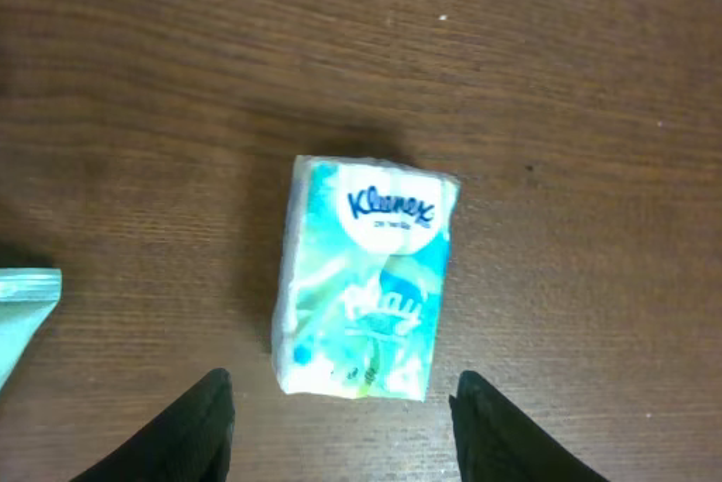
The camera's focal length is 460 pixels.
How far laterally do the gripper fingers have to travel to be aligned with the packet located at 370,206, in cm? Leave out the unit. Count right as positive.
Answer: 0.8
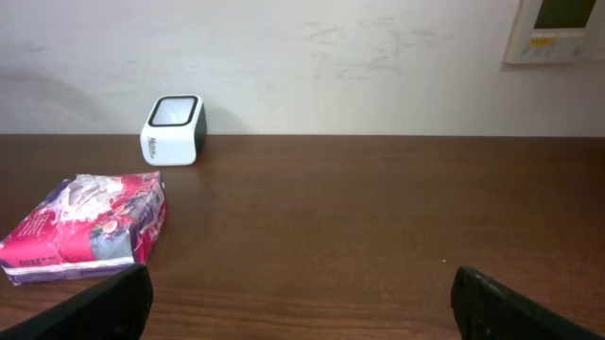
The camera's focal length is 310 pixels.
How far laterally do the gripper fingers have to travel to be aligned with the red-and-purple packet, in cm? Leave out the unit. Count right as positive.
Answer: -20.3
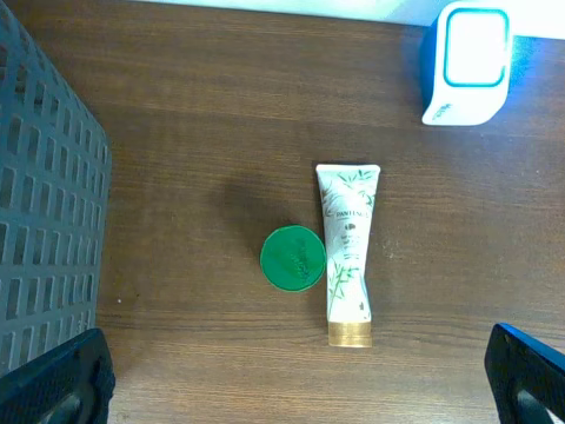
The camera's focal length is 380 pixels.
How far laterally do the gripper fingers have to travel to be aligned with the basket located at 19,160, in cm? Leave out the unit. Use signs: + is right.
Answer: -18.9
